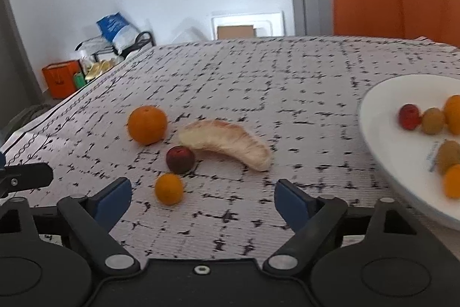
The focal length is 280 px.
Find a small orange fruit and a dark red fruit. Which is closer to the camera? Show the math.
Small orange fruit: pixel (147, 122), depth ≈ 27.5 cm
Dark red fruit: pixel (180, 159), depth ≈ 23.5 cm
Depths: 23.5 < 27.5
Closer to the camera: dark red fruit
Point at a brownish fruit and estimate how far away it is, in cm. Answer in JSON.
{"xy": [433, 119], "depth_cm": 19.1}
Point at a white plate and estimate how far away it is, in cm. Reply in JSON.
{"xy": [404, 156], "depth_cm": 18.9}
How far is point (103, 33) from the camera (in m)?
1.82
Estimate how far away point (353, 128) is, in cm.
24.0
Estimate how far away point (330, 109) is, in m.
0.28
